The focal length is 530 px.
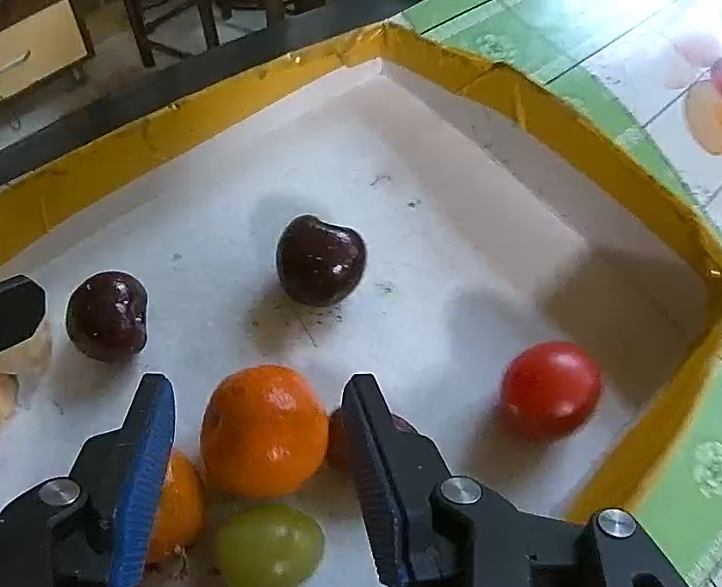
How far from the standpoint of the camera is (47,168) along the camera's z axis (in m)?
0.155

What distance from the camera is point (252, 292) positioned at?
0.182 meters

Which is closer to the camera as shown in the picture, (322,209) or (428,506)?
(428,506)

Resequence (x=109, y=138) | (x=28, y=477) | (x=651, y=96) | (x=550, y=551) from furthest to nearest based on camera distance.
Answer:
1. (x=651, y=96)
2. (x=109, y=138)
3. (x=28, y=477)
4. (x=550, y=551)

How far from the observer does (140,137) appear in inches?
6.86

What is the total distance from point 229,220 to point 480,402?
11.3 centimetres

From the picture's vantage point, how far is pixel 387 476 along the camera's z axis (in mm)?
89

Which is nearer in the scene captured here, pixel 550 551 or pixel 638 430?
pixel 550 551

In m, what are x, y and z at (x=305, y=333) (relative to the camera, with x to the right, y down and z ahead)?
(-0.018, 0.013, 0.176)

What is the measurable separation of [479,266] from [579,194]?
49 mm

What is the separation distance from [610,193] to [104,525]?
0.186 m

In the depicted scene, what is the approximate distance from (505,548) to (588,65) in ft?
0.820

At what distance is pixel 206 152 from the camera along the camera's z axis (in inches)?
7.90

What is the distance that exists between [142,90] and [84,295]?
5.83 inches

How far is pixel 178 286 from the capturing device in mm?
181

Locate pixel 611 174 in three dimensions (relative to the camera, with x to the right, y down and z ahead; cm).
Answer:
(9.3, -4.0, 17.5)

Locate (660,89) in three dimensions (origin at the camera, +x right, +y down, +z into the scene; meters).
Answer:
(0.166, -0.102, 0.237)

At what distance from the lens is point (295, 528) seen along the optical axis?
12.6cm

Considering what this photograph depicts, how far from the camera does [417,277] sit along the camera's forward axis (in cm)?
18.9

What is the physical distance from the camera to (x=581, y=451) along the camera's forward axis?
0.522ft

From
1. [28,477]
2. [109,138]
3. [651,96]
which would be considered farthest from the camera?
[651,96]

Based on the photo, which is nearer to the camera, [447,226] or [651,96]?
[447,226]

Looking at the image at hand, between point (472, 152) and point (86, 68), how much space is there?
1.694m
